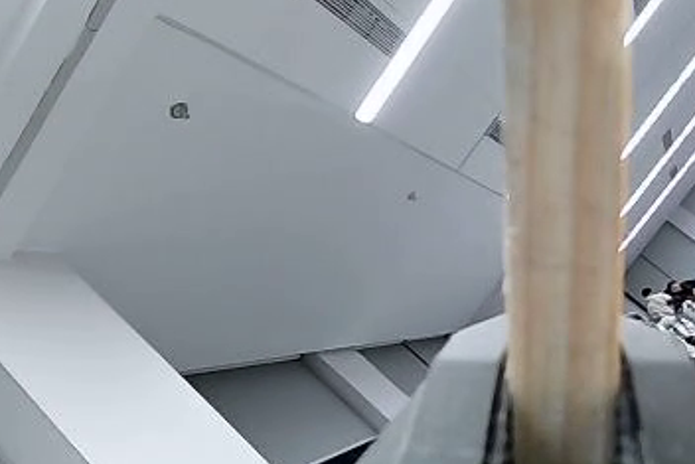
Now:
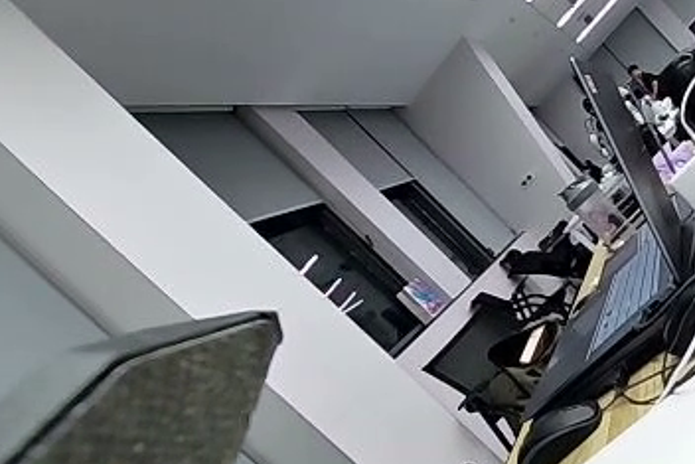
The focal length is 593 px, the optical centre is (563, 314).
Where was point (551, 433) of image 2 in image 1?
out of view
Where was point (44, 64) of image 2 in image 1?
[123, 358]
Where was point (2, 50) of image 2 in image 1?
[85, 351]
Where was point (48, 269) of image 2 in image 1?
out of view
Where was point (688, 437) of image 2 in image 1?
out of view
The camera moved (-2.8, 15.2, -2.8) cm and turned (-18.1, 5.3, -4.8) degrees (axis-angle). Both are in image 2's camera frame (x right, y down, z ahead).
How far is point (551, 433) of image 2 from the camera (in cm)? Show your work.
Match in image 1: out of view, so can't triangulate
Estimated depth ≈ 63.8 cm
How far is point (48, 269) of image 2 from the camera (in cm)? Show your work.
Match in image 1: out of view, so can't triangulate
Estimated depth ≈ 140.5 cm
